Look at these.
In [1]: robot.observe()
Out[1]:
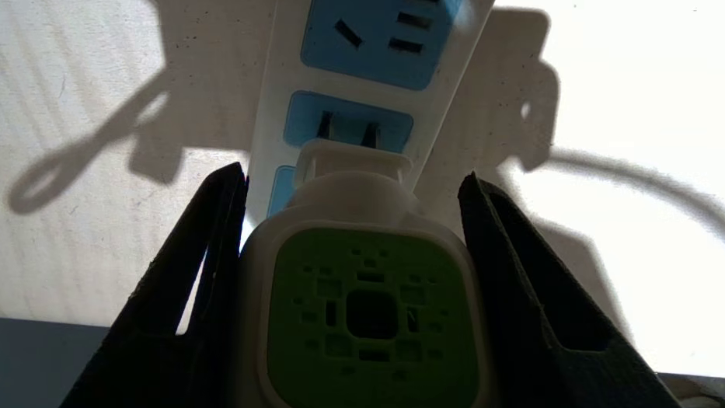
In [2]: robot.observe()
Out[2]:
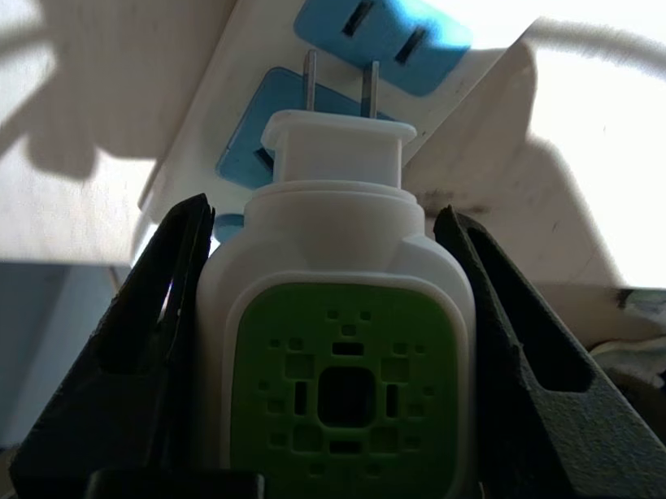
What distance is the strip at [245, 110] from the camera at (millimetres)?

144 mm

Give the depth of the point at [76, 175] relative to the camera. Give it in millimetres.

169 mm

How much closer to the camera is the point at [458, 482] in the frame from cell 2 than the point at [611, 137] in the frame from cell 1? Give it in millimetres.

107 mm

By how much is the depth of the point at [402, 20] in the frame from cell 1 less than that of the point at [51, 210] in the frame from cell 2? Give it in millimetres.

54 mm

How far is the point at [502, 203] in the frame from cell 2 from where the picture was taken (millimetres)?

190 mm

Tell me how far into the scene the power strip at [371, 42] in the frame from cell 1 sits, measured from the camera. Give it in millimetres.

129 mm

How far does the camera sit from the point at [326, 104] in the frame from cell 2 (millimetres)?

139 mm

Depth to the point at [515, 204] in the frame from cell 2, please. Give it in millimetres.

191 mm

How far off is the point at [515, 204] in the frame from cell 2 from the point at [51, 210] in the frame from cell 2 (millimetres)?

166 mm

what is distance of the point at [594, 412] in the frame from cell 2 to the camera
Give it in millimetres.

74 mm

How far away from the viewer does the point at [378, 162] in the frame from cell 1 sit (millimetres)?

124 mm

